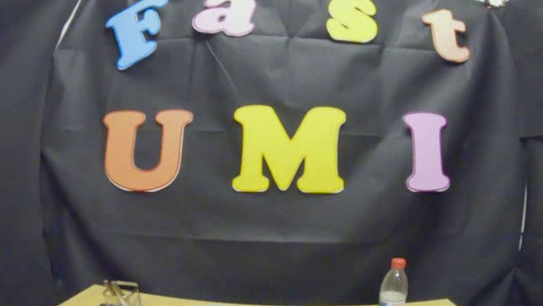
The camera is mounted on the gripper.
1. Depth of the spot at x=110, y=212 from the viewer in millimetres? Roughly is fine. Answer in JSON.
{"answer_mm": 971}
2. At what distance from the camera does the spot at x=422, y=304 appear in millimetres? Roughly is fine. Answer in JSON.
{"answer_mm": 746}
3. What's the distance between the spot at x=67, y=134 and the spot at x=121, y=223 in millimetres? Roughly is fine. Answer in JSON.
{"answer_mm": 446}
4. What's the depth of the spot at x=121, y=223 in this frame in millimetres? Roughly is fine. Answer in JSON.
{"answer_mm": 967}
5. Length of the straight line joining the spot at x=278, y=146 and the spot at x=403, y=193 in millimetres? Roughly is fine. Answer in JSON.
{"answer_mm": 451}
